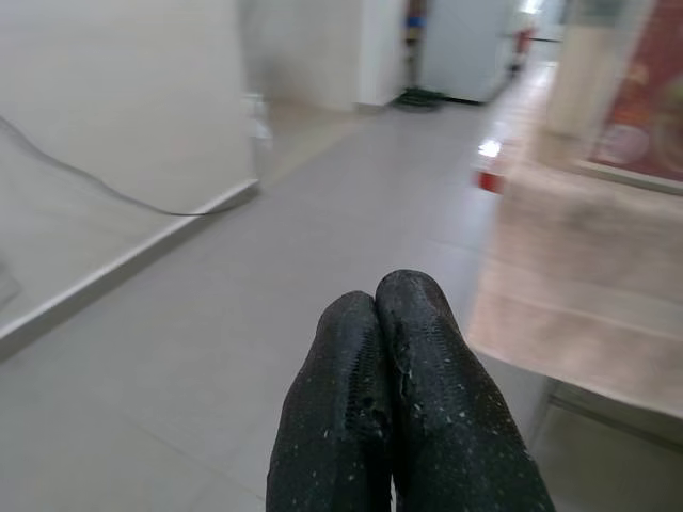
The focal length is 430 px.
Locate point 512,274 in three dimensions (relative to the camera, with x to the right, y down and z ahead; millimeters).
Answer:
(184, 25, 466)

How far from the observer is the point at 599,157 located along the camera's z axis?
407 millimetres

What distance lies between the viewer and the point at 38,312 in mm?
1243

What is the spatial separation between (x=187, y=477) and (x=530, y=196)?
0.886m

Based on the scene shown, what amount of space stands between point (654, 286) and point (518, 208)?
0.140 meters

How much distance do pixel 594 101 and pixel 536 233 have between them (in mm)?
130

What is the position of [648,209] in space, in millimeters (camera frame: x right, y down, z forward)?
(264, -36, 373)

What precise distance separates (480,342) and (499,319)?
0.147ft

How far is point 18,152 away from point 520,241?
1194 mm

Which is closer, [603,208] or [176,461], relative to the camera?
[603,208]

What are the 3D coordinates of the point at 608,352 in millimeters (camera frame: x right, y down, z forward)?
(282, 106, 458)

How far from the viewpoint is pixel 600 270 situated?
0.419m

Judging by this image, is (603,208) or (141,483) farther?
(141,483)

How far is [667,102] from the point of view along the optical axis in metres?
0.362

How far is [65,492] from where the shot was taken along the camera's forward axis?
0.890 metres

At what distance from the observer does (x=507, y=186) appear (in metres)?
0.427

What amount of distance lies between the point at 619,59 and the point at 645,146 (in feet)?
0.261

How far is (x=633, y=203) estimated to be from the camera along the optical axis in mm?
377

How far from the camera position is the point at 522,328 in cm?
49.1

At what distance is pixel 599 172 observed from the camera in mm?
407

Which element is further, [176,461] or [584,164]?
[176,461]
